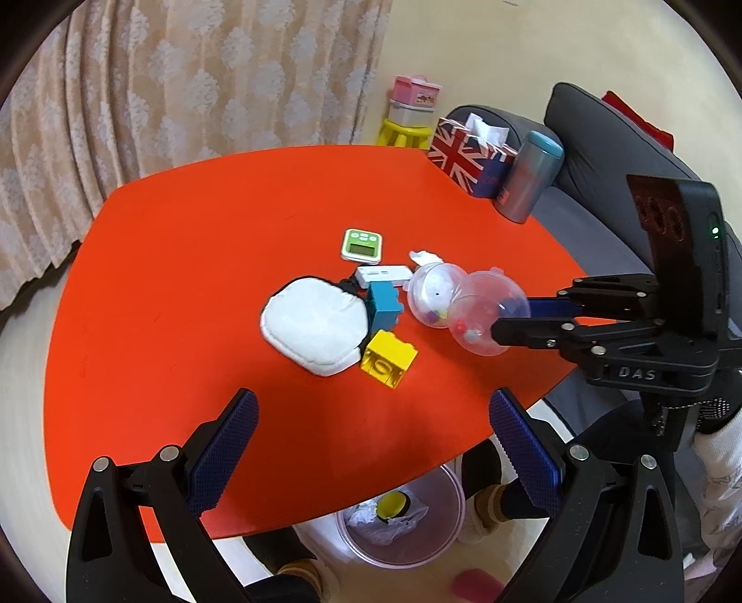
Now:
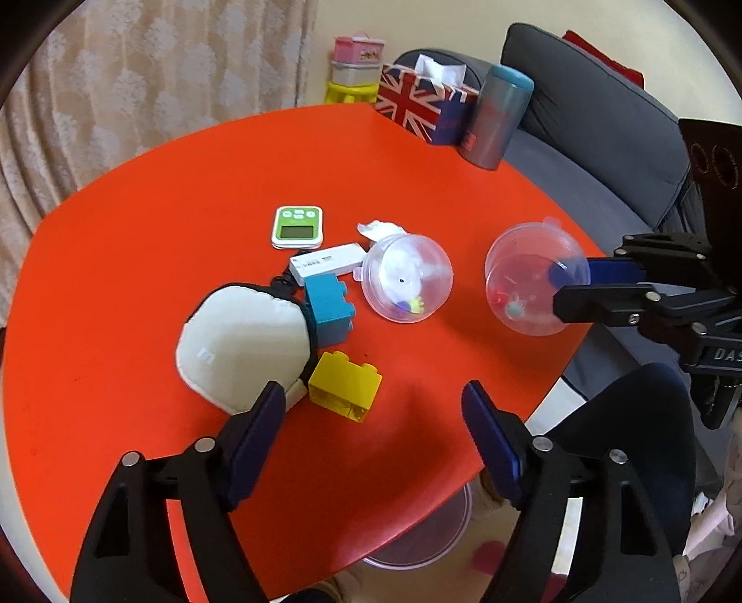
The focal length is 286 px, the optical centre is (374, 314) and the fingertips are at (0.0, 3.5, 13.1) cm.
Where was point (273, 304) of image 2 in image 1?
[343, 296]
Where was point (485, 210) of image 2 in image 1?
[510, 255]
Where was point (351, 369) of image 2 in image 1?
[397, 343]
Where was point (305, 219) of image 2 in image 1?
[368, 241]
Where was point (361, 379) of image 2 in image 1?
[403, 350]
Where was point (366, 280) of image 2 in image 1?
[411, 291]
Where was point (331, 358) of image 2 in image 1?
[384, 334]
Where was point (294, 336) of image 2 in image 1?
[357, 319]
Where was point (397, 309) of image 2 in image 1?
[431, 315]
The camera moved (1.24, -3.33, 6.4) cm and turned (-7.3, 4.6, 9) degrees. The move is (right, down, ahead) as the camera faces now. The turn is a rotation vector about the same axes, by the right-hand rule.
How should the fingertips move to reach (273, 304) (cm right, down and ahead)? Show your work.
Match in image 1: (343, 296)
Lens distortion: too large to triangulate
Depth by eye ~ 16.5 cm
Right of the camera ~ -6.1 cm
Down from the camera ~ -0.6 cm
Offset = (right, down, depth) - fingertips = (-6.1, -0.6, 16.5) - (0.0, 3.5, 13.1) = (-6.1, -4.1, 3.4) cm
Is that point where the fingertips would close? no
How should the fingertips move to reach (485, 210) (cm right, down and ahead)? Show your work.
Match in image 1: (510, 255)
Lens distortion: too large to triangulate
Depth by eye ~ 29.0 cm
Right of the camera ~ 12.5 cm
Down from the camera ~ -11.7 cm
Offset = (right, down, depth) - fingertips = (12.5, -11.7, 29.0) - (0.0, 3.5, 13.1) = (12.5, -15.2, 15.9) cm
Is that point where the fingertips would close? no
